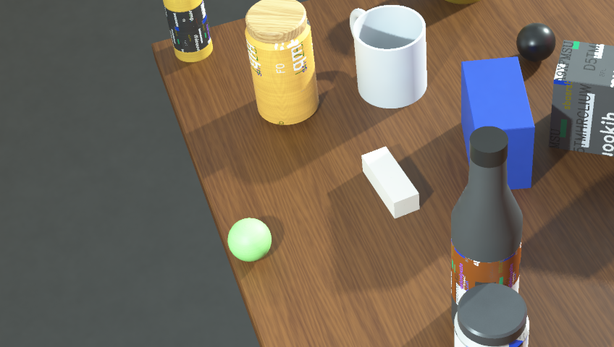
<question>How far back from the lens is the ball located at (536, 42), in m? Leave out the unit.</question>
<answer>1.29</answer>
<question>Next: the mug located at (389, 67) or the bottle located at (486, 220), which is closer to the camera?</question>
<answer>bottle</answer>
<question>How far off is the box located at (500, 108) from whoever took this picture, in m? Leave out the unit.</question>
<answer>1.15</answer>
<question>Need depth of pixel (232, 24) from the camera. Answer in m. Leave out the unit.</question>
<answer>1.42</answer>
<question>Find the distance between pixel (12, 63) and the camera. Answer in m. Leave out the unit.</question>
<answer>2.41</answer>
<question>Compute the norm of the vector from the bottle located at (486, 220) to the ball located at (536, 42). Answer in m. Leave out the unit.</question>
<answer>0.40</answer>
